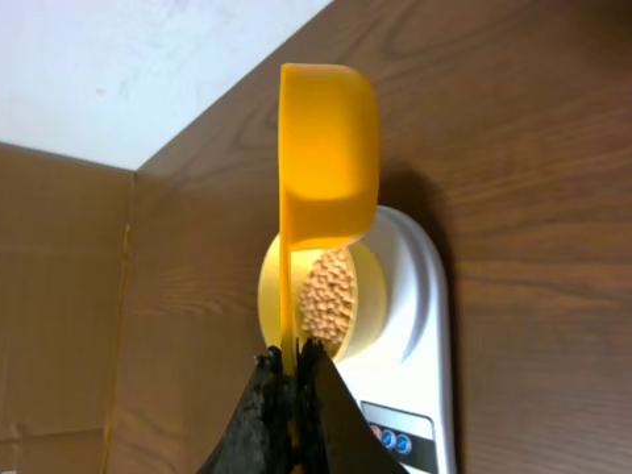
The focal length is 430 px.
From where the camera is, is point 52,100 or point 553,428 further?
point 52,100

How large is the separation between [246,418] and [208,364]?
56.7 centimetres

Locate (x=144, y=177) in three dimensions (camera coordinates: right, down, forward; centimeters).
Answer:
(-40.2, -14.0, 96.7)

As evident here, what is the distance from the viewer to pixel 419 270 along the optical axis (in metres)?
0.310

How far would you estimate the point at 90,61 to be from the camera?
1.948 feet

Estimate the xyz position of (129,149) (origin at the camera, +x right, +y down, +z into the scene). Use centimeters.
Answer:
(-41.0, -19.3, 90.6)

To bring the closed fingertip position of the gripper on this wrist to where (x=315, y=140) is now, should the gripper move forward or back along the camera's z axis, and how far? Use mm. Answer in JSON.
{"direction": "forward", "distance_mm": 23}

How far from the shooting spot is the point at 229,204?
61.4 cm

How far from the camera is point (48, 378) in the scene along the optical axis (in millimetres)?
852

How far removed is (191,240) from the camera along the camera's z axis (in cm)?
70.2

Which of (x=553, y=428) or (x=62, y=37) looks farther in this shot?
(x=62, y=37)

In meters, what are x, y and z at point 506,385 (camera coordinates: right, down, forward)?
(0.122, 0.096, 0.286)

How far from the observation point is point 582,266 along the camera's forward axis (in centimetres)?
26.3

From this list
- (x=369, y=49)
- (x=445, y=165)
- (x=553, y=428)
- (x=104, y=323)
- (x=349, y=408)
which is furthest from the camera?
(x=104, y=323)

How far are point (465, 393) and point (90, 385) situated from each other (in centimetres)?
87.4

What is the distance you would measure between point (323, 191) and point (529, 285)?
0.717 feet

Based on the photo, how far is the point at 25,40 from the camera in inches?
21.63

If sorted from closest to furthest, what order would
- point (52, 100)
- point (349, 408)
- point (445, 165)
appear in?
point (349, 408) → point (445, 165) → point (52, 100)

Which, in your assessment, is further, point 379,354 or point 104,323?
point 104,323

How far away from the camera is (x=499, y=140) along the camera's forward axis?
0.312 metres

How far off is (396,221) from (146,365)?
646 millimetres

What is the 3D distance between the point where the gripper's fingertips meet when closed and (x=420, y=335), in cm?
23.4

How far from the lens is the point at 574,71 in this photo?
0.920 ft

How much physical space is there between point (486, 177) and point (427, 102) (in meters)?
0.091

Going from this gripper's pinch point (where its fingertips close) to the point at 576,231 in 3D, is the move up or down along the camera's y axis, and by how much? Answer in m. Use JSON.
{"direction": "up", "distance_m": 0.038}

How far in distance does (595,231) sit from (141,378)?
0.789m

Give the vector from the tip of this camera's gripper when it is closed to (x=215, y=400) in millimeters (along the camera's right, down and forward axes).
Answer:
(-130, 189, 477)
